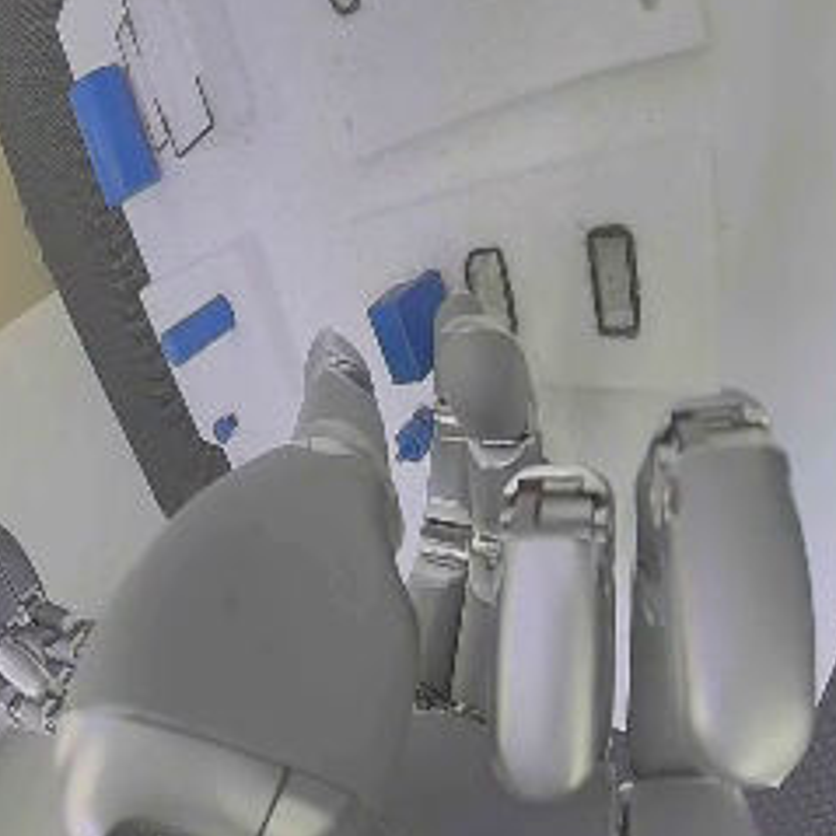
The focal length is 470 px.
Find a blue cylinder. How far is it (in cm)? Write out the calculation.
Location: (113, 138)
Edges: (92, 70), (133, 193)
Size in pixels = sqrt((133 - 92)^2 + (193 - 70)^2) = 130 px
Real size ≈ 6.1 cm
Distance from the camera = focal length * real size / size in pixels = 470 * 6.1 / 130 = 22.1 cm
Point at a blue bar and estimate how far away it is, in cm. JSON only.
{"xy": [201, 330], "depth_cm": 21.5}
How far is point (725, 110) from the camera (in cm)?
7.3
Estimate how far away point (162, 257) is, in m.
0.281
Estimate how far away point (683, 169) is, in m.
0.084
